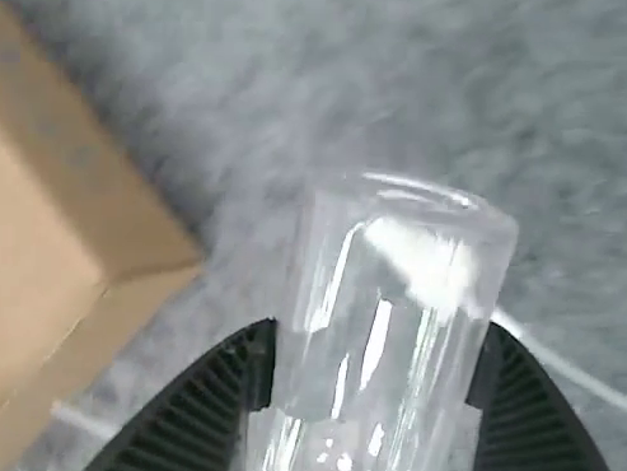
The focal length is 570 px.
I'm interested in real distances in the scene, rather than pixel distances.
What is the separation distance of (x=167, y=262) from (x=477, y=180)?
4.21 inches

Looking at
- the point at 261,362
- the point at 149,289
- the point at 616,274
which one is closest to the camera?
the point at 261,362

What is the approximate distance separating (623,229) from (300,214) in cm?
10.5

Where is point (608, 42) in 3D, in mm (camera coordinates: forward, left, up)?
(168, -88, 58)

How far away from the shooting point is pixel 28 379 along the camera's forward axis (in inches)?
7.57

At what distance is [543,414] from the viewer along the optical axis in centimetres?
9.8

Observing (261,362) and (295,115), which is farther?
(295,115)

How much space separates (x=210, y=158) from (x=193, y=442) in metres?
0.138

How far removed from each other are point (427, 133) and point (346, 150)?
0.029 metres

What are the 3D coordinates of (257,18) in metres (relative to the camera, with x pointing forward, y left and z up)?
(0.209, 0.020, 0.077)

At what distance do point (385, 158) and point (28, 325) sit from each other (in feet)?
0.542

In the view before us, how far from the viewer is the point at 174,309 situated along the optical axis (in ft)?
0.737

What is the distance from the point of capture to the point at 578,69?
17.1cm

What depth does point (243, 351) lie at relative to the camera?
11.9 centimetres

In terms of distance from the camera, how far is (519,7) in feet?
0.579

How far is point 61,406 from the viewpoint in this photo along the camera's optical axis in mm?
241

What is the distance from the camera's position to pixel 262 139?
209 mm

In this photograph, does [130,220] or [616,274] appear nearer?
[616,274]

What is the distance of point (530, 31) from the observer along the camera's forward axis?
0.576 ft

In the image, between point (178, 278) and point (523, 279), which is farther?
point (178, 278)

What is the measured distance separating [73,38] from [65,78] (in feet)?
0.052

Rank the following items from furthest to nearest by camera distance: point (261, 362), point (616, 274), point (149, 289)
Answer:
point (149, 289) → point (616, 274) → point (261, 362)

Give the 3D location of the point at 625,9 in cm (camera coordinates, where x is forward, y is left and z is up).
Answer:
(16.6, -9.3, 6.7)
